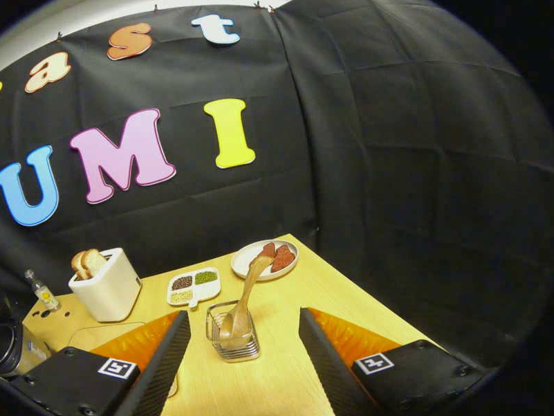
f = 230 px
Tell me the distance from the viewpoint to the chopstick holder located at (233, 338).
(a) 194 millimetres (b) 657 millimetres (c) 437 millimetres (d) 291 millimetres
(d)
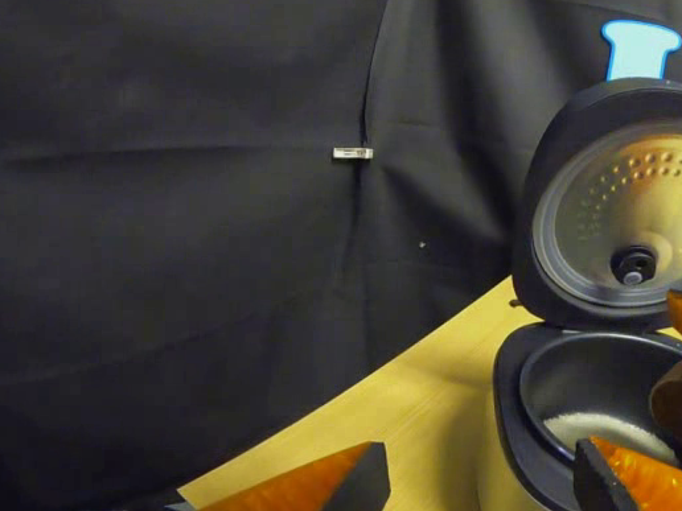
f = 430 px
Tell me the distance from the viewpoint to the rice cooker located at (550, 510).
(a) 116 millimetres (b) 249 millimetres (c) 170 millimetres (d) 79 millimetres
(c)
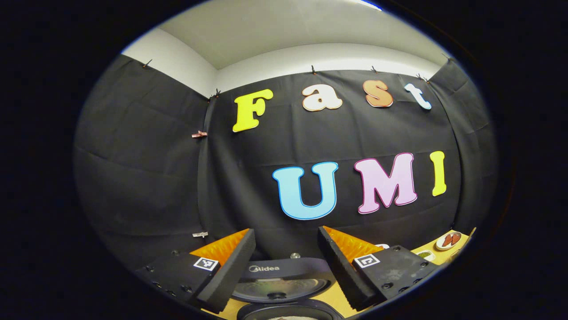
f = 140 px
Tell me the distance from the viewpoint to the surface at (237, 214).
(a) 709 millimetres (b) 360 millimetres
(a)
